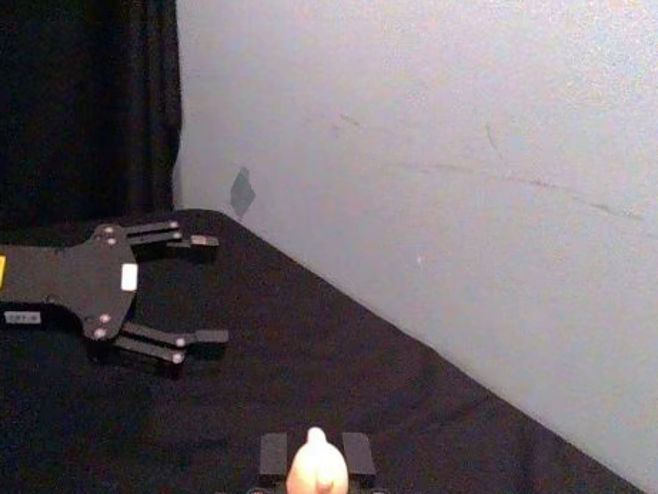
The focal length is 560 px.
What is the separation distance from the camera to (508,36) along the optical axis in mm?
427

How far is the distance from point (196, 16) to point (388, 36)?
1.302ft

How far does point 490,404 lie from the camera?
0.46 m

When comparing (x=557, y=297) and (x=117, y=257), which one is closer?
(x=117, y=257)

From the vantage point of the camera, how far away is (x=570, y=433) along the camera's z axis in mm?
433

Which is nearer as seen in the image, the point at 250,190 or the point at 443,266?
the point at 443,266

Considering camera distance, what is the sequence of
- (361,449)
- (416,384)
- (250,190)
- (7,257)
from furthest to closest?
(250,190)
(416,384)
(7,257)
(361,449)

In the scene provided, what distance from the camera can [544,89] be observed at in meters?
0.41

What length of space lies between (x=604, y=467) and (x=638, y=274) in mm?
140

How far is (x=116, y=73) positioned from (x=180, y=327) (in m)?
0.51

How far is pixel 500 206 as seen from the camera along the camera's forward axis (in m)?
0.46

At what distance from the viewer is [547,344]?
0.44 metres

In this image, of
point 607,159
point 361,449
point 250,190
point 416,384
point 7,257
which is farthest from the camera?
point 250,190

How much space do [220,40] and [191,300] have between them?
381 mm

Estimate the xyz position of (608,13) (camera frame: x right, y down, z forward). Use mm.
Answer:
(175, -146, 371)

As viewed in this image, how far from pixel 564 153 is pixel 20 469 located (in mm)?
422

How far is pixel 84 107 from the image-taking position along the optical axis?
0.85m

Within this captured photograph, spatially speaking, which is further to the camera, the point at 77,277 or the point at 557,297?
the point at 557,297

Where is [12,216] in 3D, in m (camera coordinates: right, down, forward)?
(-0.490, -0.048, 0.835)

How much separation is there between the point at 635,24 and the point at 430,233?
0.22 metres

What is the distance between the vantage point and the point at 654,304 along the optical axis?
1.226 ft

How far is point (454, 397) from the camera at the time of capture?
0.46m

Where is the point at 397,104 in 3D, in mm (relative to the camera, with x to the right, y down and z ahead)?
(62, -129, 524)
